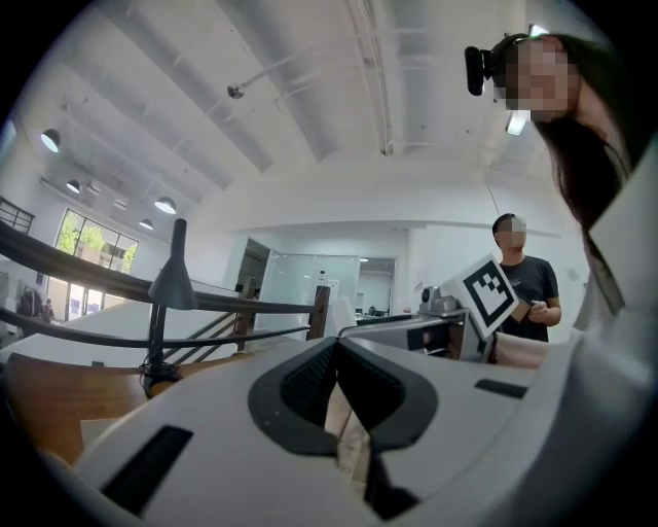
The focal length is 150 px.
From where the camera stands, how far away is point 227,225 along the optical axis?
9.448 feet

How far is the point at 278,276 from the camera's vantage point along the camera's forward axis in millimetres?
4134

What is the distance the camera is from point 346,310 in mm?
162

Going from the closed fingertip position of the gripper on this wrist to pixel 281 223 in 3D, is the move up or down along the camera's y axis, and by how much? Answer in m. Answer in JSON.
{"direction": "up", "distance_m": 0.667}

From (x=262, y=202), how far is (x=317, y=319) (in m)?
2.334

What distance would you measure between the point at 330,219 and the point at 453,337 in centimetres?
206.0

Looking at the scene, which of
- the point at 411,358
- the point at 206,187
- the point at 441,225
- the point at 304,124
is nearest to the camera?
the point at 411,358

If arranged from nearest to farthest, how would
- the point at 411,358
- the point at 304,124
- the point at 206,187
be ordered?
the point at 411,358, the point at 304,124, the point at 206,187

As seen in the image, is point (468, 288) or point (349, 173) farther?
point (349, 173)

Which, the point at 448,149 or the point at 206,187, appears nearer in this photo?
the point at 448,149

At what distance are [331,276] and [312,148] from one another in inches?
107.02

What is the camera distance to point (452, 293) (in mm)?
135

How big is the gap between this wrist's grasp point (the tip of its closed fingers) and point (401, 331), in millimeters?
57

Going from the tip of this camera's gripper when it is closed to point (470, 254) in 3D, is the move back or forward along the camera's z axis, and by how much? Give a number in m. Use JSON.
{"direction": "forward", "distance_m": 1.279}

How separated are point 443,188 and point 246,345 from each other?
3.862 metres

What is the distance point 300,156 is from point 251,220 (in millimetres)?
1556

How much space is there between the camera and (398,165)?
200.1 cm

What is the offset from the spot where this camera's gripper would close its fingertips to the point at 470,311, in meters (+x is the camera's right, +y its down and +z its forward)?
(0.115, -0.010, -0.004)

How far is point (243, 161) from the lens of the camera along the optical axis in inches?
107.52

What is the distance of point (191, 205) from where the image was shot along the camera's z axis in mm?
3547

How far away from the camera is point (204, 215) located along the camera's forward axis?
3.414 m

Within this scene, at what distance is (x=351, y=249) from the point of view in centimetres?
365.0

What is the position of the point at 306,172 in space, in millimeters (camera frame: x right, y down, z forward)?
(-431, -1634, 2563)

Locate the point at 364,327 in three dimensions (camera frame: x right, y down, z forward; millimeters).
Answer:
(32, 62, 139)

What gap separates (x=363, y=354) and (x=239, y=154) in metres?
3.882

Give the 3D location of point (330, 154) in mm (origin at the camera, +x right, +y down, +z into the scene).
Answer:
(-3, -1993, 2535)

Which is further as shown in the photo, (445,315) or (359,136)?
(359,136)
